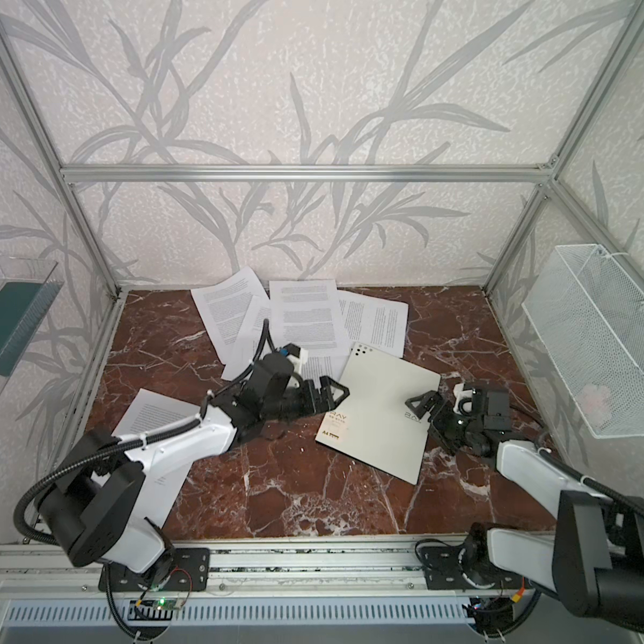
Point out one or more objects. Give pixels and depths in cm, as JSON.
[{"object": "white wire mesh basket", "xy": [616, 373], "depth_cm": 78.9}, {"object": "printed sheet", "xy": [226, 300], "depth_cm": 121.5}]
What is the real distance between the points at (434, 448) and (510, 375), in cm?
31.9
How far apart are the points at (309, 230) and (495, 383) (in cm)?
64.4
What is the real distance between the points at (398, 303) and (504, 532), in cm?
69.4
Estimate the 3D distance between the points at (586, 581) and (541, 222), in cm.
90.5
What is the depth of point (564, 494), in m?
0.456
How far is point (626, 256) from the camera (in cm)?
78.0
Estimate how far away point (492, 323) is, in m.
1.164
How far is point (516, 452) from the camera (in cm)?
60.2
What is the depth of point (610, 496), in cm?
45.2
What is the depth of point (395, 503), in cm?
83.7
